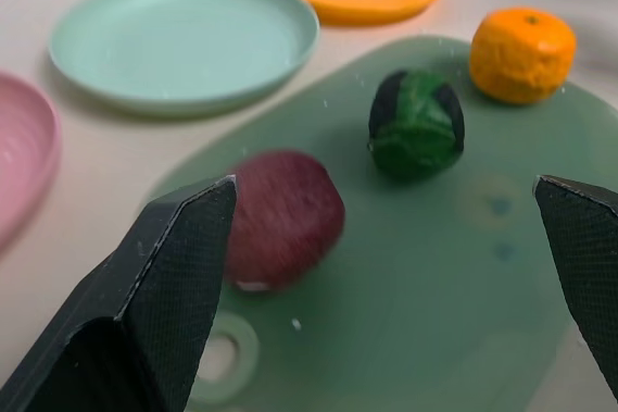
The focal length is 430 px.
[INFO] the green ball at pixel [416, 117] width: 49 millimetres.
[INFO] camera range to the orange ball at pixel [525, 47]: 273 millimetres.
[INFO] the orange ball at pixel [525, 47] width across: 66 millimetres.
